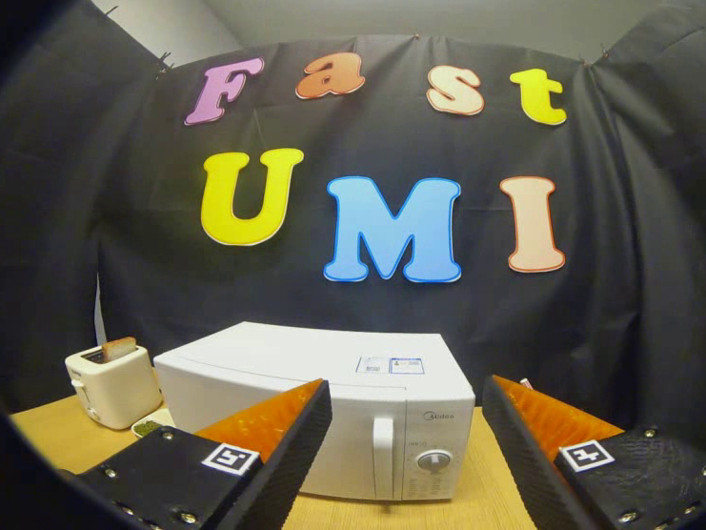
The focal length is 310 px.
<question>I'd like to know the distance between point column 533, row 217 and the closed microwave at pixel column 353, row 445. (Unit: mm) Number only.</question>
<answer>726</answer>
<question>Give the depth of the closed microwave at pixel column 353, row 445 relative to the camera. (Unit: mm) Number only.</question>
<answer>279</answer>
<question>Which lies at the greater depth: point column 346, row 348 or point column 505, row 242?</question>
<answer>point column 505, row 242</answer>
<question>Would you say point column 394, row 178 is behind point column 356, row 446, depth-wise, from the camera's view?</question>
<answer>Yes.</answer>
